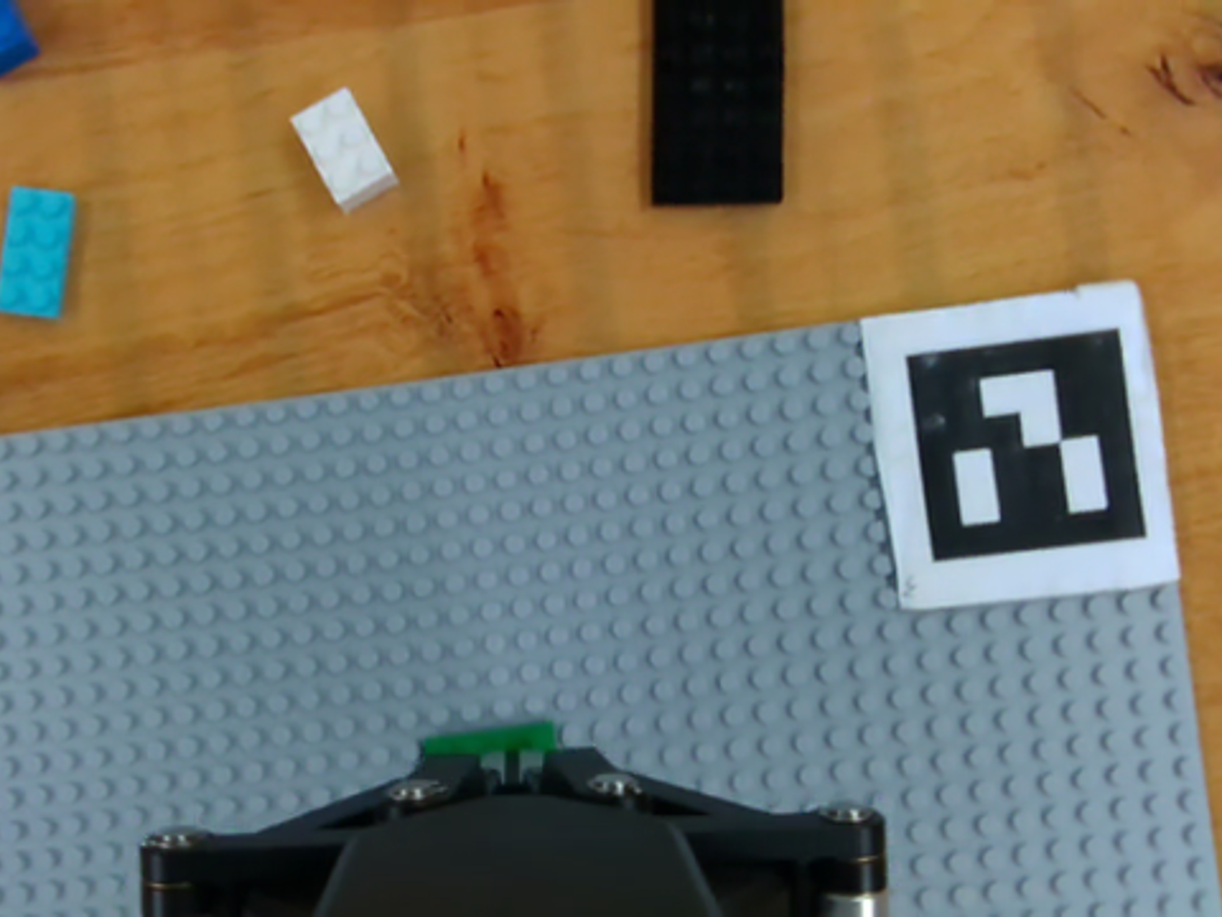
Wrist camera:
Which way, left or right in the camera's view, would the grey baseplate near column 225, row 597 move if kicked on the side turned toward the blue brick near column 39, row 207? Right
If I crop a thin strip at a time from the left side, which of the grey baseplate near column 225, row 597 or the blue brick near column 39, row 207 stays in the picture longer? The grey baseplate
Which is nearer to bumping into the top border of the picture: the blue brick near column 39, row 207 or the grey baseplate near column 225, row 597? The blue brick
